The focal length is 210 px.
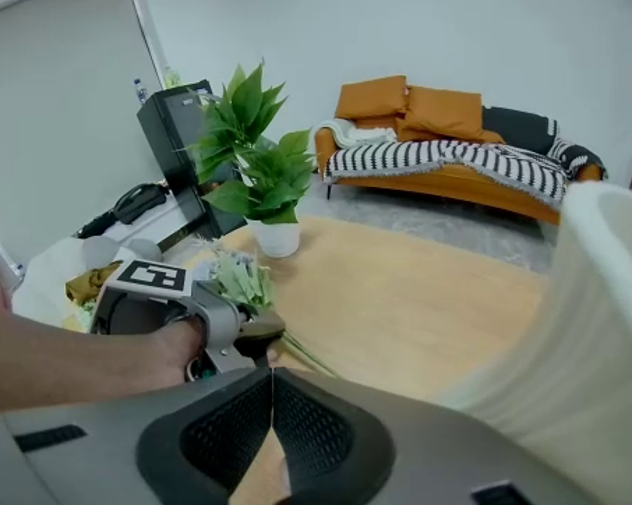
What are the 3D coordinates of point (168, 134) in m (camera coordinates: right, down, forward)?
(-0.819, -0.705, 0.946)

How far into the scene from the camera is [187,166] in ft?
3.542

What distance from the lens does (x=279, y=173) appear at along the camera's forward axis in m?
0.327

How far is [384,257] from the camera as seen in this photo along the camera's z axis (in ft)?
1.246

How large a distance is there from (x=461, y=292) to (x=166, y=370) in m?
0.368

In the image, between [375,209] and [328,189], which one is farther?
[328,189]

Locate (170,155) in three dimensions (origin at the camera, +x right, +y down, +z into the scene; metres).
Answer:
(-0.882, -0.632, 1.067)

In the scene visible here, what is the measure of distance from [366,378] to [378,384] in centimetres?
1.5

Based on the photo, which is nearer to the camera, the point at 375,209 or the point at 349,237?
the point at 349,237

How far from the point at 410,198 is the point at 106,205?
2353mm

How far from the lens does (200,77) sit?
4.352 feet

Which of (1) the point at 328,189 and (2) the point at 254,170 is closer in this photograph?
(2) the point at 254,170

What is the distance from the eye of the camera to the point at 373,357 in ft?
0.790

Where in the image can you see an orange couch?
[459,136]

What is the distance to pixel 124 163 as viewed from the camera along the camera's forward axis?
3.944ft

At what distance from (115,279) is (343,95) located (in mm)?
1944

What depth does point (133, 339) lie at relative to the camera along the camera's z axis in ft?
0.316

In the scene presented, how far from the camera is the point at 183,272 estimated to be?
0.168m
